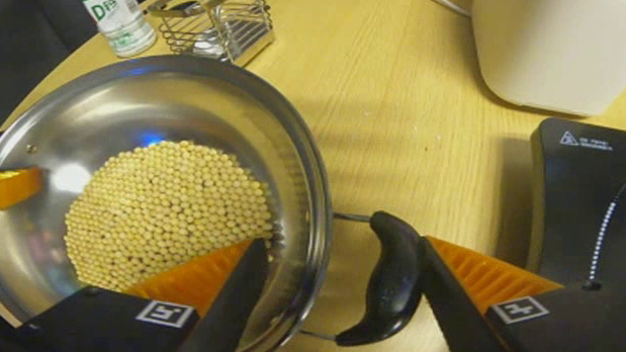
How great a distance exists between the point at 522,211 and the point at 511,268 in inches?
3.73

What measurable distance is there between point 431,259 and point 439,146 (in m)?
0.113

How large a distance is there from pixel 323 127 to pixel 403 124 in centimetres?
6.0

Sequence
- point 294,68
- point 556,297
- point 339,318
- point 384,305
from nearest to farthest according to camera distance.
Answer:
point 556,297, point 384,305, point 339,318, point 294,68

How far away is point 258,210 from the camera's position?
186 millimetres

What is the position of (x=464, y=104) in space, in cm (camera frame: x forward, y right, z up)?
(22.1, 12.3, 6.4)

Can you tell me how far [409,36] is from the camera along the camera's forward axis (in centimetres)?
27.8

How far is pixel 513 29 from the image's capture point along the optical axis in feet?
0.504

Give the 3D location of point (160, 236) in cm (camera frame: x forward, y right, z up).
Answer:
(18.6, -10.5, -4.9)

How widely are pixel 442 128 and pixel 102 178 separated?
0.906 ft

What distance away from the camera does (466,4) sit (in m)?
0.312

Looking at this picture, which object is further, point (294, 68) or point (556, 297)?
point (294, 68)

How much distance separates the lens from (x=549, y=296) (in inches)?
2.59

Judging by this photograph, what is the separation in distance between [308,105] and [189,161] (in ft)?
0.354

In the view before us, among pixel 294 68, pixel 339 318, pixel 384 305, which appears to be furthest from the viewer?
pixel 294 68

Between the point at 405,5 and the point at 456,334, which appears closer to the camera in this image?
the point at 456,334

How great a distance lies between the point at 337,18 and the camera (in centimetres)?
31.2

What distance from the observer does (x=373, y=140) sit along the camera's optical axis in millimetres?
216

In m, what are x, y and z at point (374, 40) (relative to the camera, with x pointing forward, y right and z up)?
(0.280, 0.062, 0.155)

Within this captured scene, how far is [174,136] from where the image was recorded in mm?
212

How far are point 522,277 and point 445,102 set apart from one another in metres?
0.179

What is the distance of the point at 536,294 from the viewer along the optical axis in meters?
0.070
